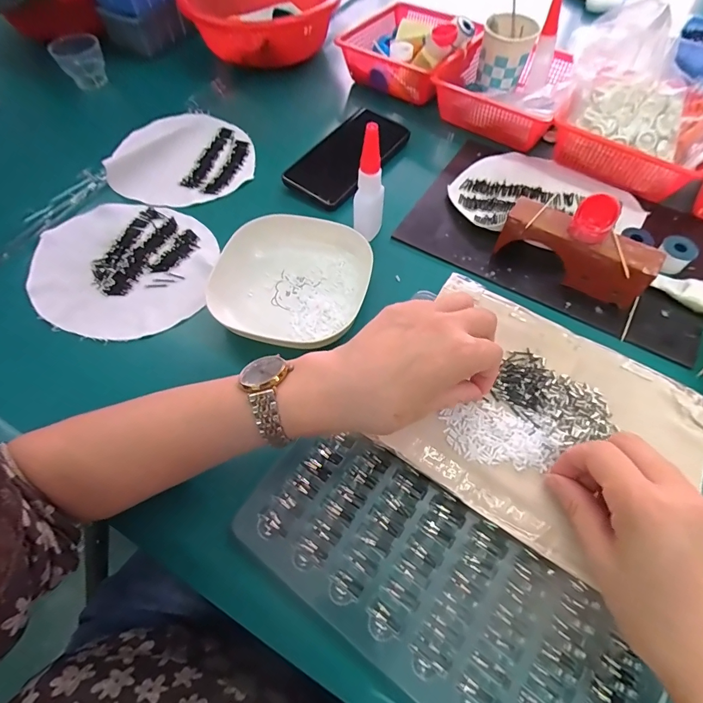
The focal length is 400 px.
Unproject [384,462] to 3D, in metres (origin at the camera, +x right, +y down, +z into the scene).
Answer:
(0.025, 0.083, 0.298)

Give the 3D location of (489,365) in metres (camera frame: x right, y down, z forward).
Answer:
(0.093, 0.009, 0.266)

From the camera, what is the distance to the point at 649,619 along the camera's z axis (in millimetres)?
199

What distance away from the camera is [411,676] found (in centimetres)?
23.1

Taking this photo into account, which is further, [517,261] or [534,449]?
[517,261]

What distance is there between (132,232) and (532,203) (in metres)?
0.411

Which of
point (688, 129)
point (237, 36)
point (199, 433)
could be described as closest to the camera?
point (199, 433)

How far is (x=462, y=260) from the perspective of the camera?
40.2cm

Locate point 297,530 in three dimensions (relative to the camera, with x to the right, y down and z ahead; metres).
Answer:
(-0.037, 0.123, 0.273)

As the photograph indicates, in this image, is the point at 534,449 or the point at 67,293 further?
the point at 67,293

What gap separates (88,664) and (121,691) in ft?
0.153

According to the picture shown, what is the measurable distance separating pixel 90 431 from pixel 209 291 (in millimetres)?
152

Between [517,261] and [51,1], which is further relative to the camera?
[51,1]

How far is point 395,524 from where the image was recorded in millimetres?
281

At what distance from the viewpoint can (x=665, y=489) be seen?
0.208 metres

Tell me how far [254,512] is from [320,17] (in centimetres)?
64.3

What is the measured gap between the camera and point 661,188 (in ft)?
1.383

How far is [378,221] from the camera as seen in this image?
41.2cm

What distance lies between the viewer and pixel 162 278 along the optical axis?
1.298ft

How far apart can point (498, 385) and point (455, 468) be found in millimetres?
75

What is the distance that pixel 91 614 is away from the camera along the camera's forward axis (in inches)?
16.16

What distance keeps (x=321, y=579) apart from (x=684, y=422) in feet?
0.941

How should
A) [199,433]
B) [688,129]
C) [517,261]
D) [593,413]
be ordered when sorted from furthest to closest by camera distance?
[688,129] → [517,261] → [593,413] → [199,433]
